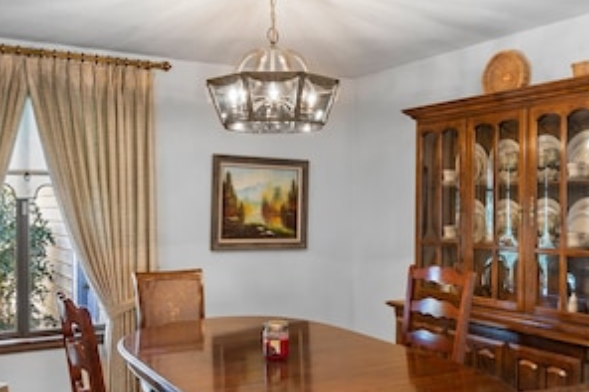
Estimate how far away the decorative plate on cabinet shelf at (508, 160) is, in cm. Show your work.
Edges: (509, 138), (509, 182)
True span ≈ 23.8 cm
Span in the image = 182 - 138 = 44 px
Focal length ≈ 700 px
Distance = focal length × true span / span in the image = 700 × 23.8 / 44 = 378.6 cm
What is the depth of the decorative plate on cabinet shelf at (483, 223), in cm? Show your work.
Edges: (481, 200), (481, 242)
True span ≈ 23.5 cm
Span in the image = 242 - 200 = 42 px
Distance = focal length × true span / span in the image = 700 × 23.5 / 42 = 391.7 cm
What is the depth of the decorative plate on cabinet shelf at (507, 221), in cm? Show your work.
Edges: (509, 198), (508, 242)
True span ≈ 24.1 cm
Span in the image = √((509 - 508)² + (242 - 198)²) = 44 px
Distance = focal length × true span / span in the image = 700 × 24.1 / 44 = 383.4 cm
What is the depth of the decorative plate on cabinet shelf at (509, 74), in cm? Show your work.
Edges: (481, 75), (531, 75)
True span ≈ 28.8 cm
Span in the image = 531 - 481 = 50 px
Distance = focal length × true span / span in the image = 700 × 28.8 / 50 = 403.2 cm
